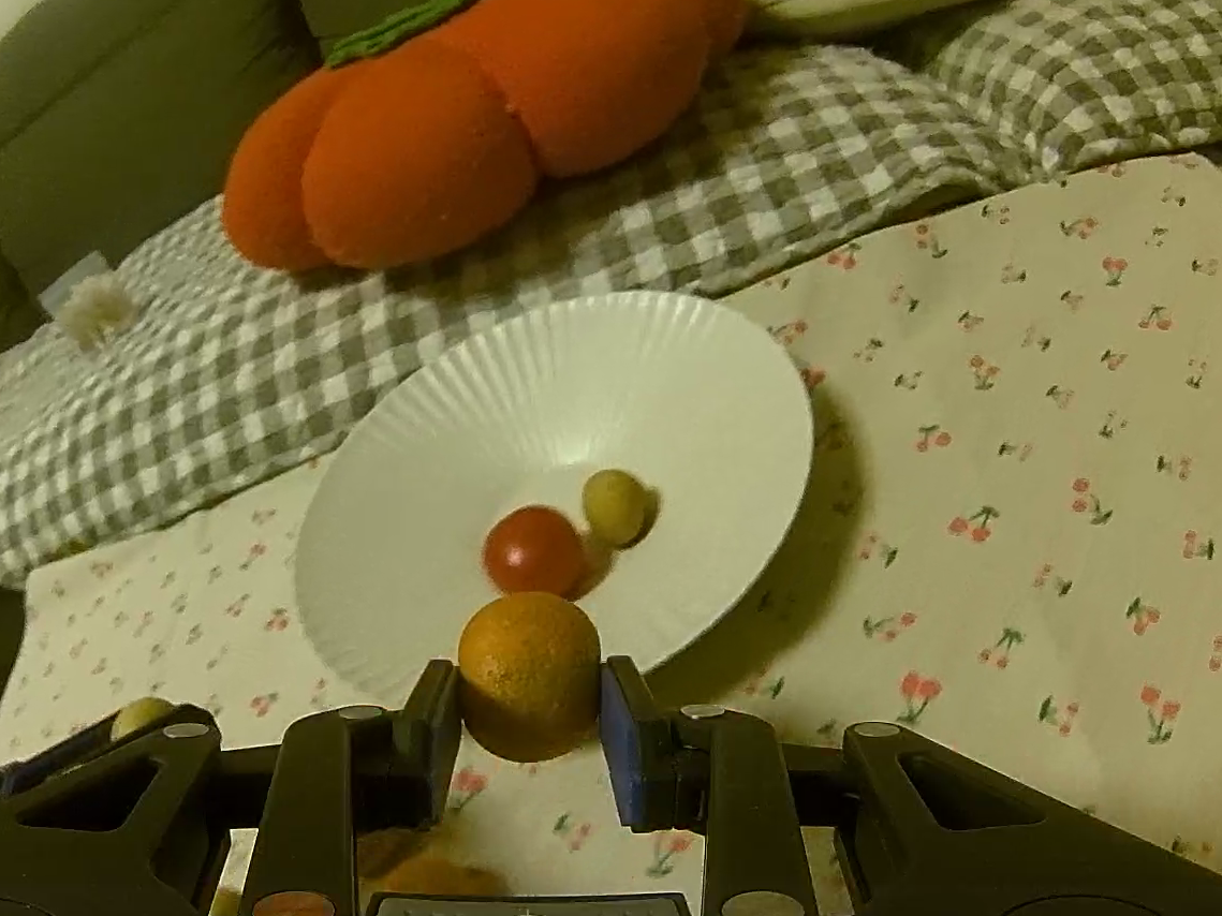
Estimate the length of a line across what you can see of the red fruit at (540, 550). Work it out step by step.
True size ≈ 3.5 cm
Endpoints: (484, 548), (583, 552)
Size in pixels = √((583 − 484)² + (552 − 548)²) = 99 px
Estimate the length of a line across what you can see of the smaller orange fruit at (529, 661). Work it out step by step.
True size ≈ 2.9 cm
Endpoints: (529, 592), (529, 761)
Size in pixels = 761 − 592 = 169 px
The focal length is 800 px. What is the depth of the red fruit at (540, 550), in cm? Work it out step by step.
Distance = focal length × true size ÷ size in pixels = 800 × 3.5 ÷ 99 = 28.3 cm
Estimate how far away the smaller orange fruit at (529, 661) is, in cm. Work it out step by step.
Distance = focal length × true size ÷ size in pixels = 800 × 2.9 ÷ 169 = 13.7 cm
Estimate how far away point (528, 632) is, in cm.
13.3
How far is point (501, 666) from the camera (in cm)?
13.0
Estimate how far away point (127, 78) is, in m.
0.808
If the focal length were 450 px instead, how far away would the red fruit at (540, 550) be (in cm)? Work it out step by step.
Distance = focal length × true size ÷ size in pixels = 450 × 3.5 ÷ 99 = 15.9 cm
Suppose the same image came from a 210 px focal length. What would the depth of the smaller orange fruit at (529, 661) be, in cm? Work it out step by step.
Distance = focal length × true size ÷ size in pixels = 210 × 2.9 ÷ 169 = 3.6 cm
